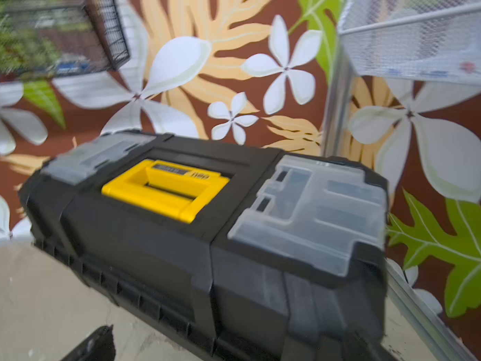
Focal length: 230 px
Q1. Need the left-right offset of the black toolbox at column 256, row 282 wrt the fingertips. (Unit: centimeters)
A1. 1.8 right

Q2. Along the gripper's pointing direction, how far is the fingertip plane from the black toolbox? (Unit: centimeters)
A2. 4.9

